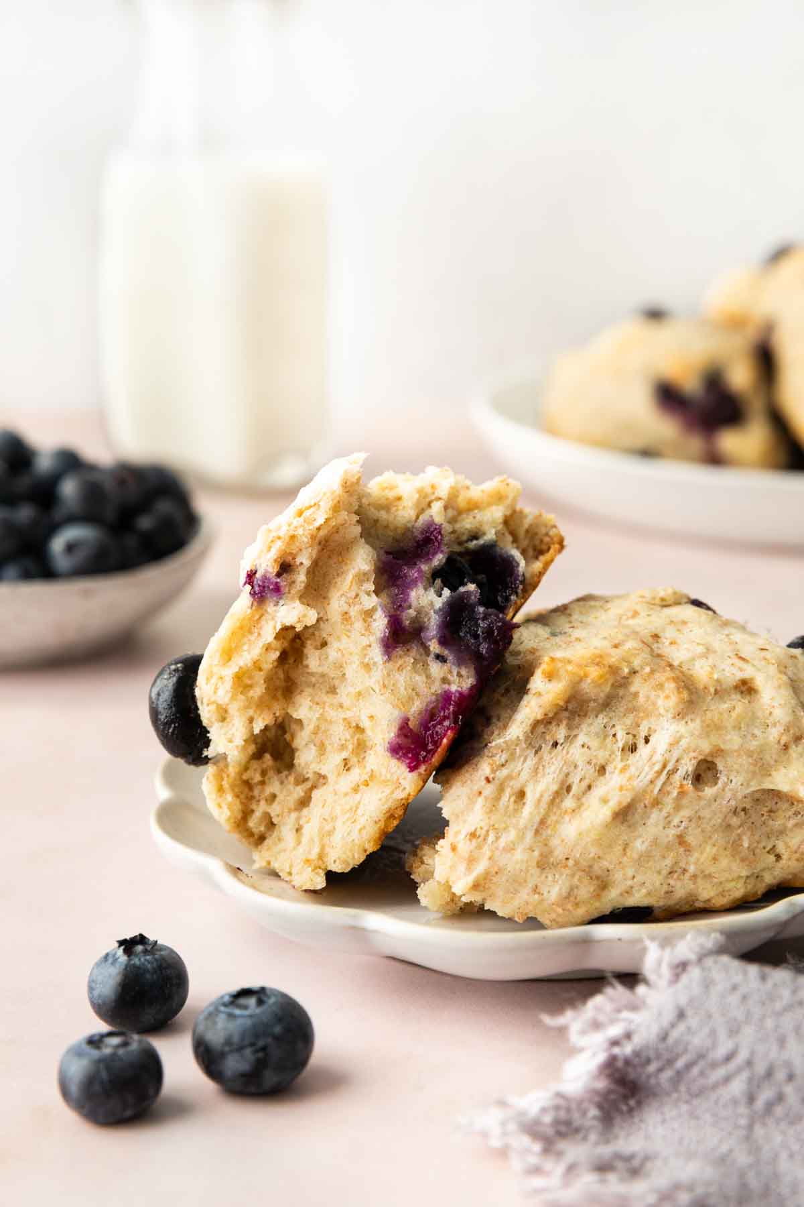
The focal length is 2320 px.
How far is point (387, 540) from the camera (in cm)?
34.6
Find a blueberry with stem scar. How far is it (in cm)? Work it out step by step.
Position in the image: (110, 1077)
Endpoints: (59, 1083), (161, 1069)
Size in pixels = sqrt((161 - 59)^2 + (1083 - 1069)^2) = 103 px
Physical size: about 1.3 cm
Depth = focal length * physical size / size in pixels = 2320 * 1.3 / 103 = 29.3 cm
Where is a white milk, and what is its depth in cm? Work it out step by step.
Position in the image: (216, 314)
Endpoints: (199, 155), (233, 483)
Size in pixels = sqrt((233 - 199)^2 + (483 - 155)^2) = 330 px
Physical size: about 8.9 cm
Depth = focal length * physical size / size in pixels = 2320 * 8.9 / 330 = 62.6 cm
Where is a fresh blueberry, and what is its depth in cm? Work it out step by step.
Position in the image: (253, 1041)
Endpoints: (193, 1044), (312, 1036)
Size in pixels = sqrt((312 - 193)^2 + (1044 - 1036)^2) = 119 px
Physical size: about 1.6 cm
Depth = focal length * physical size / size in pixels = 2320 * 1.6 / 119 = 31.2 cm
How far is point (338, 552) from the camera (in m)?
0.340
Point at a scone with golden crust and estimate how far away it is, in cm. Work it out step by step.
Position in the image: (360, 654)
Endpoints: (254, 861), (461, 481)
Size in pixels = sqrt((461 - 254)^2 + (861 - 481)^2) = 433 px
Physical size: about 6.3 cm
Depth = focal length * physical size / size in pixels = 2320 * 6.3 / 433 = 33.8 cm
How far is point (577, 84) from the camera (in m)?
0.736
